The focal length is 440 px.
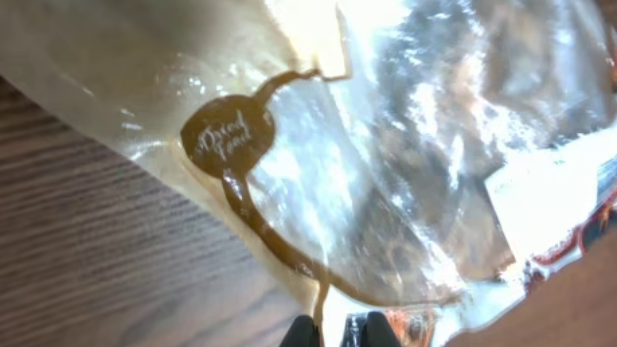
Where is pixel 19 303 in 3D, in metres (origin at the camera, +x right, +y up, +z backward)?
(-0.082, -0.037, -0.126)

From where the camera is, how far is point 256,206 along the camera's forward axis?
12.2 centimetres

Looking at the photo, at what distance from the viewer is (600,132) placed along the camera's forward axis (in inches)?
5.65

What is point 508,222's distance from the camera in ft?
0.474

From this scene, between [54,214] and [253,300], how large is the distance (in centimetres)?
6.8

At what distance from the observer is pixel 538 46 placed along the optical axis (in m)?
0.128

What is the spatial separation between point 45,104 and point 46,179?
0.066 feet

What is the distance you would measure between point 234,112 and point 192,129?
0.037 ft

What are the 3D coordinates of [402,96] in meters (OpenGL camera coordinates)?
(0.027, 0.022, -0.125)

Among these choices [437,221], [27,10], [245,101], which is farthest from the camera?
[437,221]

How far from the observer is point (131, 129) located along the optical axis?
0.362ft

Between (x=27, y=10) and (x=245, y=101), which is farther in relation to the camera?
(x=245, y=101)

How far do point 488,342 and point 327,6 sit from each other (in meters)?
0.190

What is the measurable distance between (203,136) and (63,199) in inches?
1.56

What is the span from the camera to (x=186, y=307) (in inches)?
5.74

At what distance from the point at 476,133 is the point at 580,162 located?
43 mm

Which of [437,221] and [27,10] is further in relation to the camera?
[437,221]

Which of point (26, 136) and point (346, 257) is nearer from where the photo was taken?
point (26, 136)

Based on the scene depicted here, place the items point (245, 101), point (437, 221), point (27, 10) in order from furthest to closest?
point (437, 221)
point (245, 101)
point (27, 10)

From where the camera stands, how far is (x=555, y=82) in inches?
5.28

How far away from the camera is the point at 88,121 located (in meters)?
0.107

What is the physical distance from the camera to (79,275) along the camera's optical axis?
128 millimetres

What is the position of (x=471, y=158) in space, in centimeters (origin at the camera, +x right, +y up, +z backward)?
(5.2, 0.5, -13.7)
